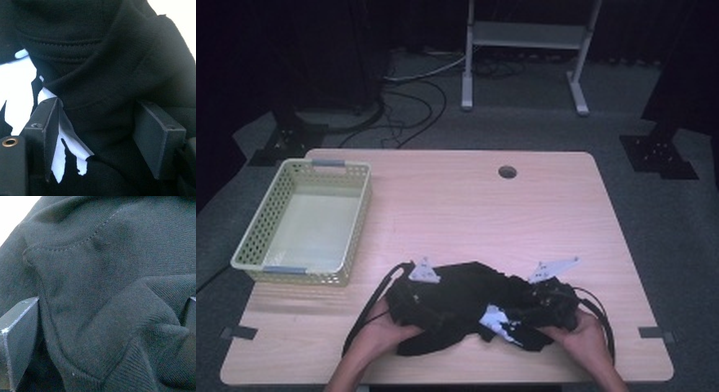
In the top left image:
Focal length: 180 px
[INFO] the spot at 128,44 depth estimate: 8.4 centimetres
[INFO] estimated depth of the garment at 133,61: 8.5 centimetres
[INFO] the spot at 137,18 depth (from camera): 8.1 centimetres
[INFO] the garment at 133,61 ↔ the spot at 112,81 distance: 1.3 centimetres
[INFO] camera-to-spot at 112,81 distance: 8.9 centimetres
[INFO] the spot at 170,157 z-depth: 7.5 centimetres
